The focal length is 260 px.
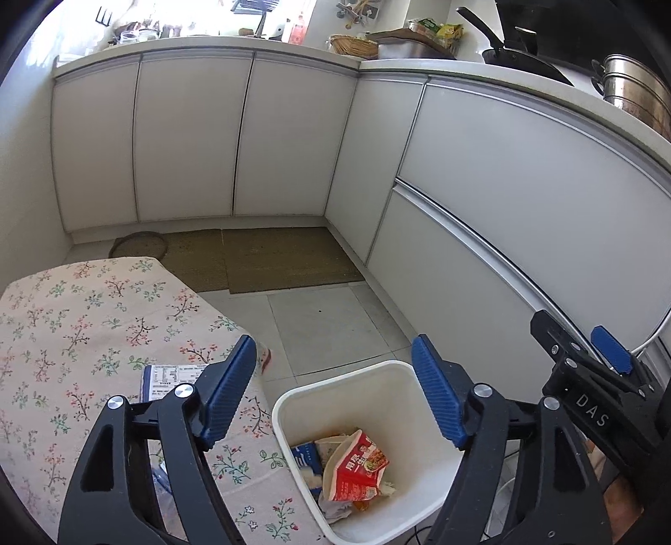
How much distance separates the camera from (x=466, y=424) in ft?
0.210

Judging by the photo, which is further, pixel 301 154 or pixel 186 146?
pixel 301 154

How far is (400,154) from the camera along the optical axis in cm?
65.5

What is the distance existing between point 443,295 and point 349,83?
81.2 cm

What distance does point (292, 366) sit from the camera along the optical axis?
60.9cm

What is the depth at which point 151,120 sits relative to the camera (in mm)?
576

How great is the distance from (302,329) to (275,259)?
0.327m

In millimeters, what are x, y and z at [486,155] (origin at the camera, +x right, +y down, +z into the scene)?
(308, -241, 421)

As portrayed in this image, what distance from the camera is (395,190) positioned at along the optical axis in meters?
0.692

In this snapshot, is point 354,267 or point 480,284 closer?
point 480,284

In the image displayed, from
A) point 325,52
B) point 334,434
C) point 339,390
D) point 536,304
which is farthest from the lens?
point 325,52

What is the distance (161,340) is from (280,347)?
0.380 metres

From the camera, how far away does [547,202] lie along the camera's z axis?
323 mm

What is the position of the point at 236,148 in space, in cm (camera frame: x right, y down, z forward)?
(-34.6, -44.3, 78.8)

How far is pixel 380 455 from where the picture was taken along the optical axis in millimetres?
374

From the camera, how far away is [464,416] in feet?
0.219

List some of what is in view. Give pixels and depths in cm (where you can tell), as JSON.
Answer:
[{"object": "white plastic bin", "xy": [289, 403], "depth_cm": 28.7}, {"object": "blue carton", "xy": [308, 457], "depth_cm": 37.7}, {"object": "printed packet", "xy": [168, 377], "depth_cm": 23.9}, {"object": "red snack packet", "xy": [357, 470], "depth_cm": 35.1}, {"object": "floral cloth", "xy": [84, 327]}]

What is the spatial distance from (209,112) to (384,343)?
0.932m
